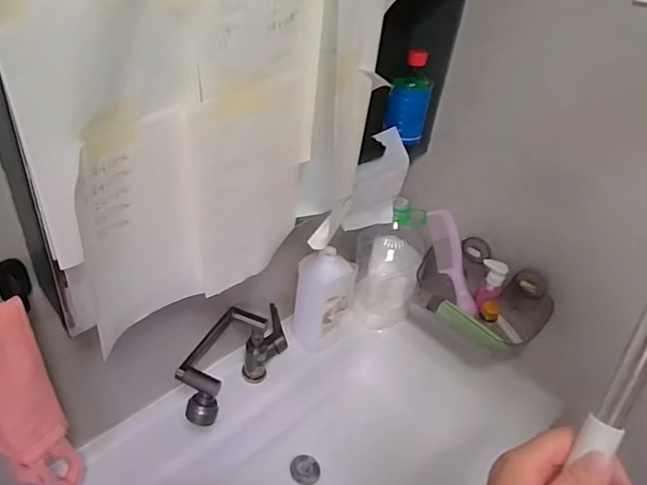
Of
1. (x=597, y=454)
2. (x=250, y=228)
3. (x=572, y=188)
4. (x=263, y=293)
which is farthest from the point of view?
(x=263, y=293)

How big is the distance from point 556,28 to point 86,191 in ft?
2.338

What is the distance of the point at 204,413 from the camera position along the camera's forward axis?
0.712 meters

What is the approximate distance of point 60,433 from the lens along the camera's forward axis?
24.61 inches

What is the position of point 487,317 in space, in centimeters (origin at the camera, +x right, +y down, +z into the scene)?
(28.7, 13.3, 93.9)

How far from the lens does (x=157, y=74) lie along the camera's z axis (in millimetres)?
430

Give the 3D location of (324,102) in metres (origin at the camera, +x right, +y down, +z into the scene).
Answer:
(0.000, -0.186, 0.635)

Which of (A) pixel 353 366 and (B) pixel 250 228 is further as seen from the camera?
(A) pixel 353 366

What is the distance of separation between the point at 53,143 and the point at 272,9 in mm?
265

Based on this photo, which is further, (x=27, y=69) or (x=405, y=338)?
(x=405, y=338)

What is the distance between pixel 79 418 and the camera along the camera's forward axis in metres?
0.705

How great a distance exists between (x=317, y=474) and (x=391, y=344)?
303 millimetres

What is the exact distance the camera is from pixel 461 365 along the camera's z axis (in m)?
1.055

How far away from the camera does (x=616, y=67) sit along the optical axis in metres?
0.737

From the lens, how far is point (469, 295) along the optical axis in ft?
3.191

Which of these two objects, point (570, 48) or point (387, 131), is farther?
point (387, 131)

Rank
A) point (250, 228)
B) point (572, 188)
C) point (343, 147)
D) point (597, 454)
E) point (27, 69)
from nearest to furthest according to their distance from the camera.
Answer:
point (27, 69)
point (597, 454)
point (250, 228)
point (343, 147)
point (572, 188)

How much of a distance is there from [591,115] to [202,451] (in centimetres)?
82.9

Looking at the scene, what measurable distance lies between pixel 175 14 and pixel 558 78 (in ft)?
2.039

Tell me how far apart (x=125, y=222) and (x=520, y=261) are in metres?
0.720

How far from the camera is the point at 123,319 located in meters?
0.531

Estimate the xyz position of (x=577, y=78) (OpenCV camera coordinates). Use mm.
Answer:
(370, -246, 778)

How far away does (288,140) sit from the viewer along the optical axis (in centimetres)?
62.1
